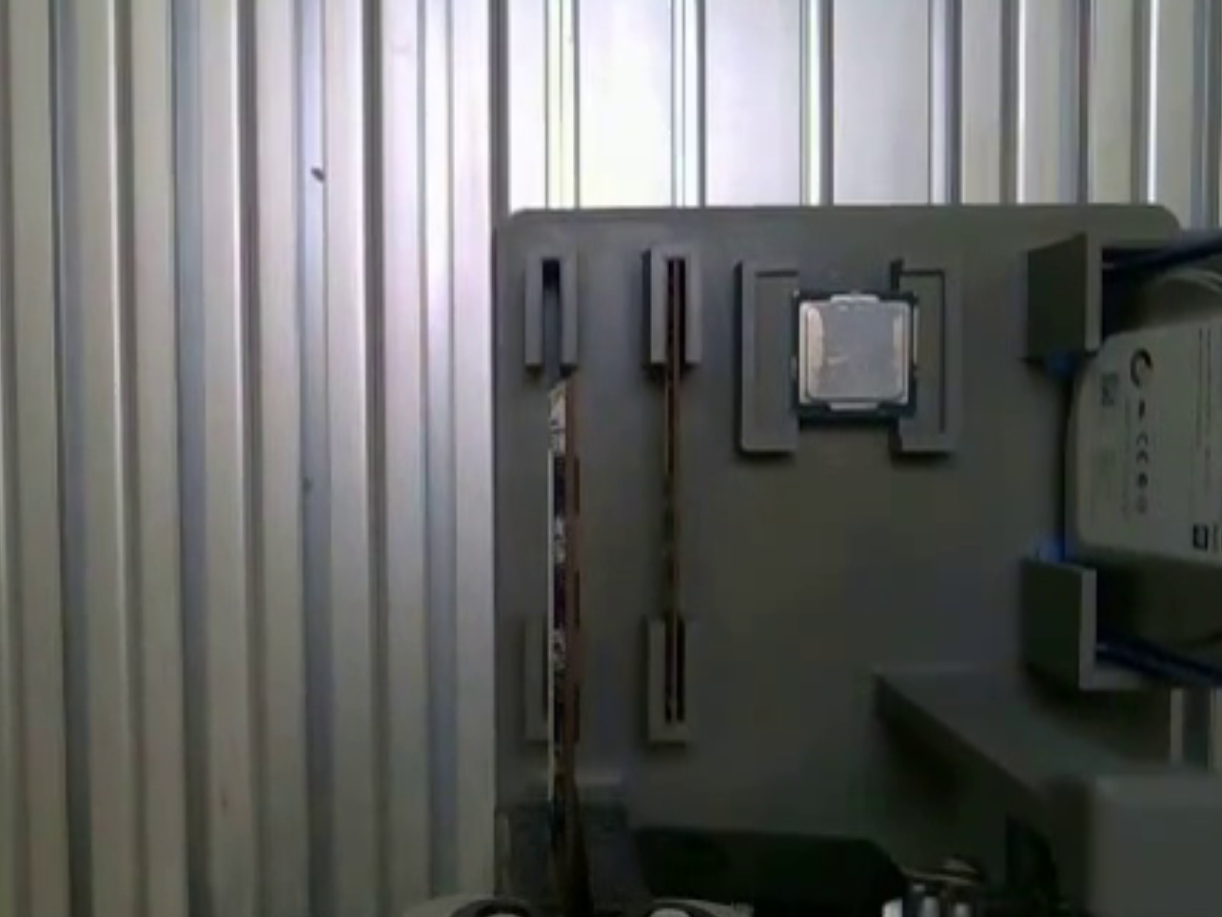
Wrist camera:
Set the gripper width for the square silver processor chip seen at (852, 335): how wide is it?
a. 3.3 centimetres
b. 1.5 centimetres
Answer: a. 3.3 centimetres
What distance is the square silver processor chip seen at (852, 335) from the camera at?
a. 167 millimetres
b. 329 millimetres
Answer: b. 329 millimetres
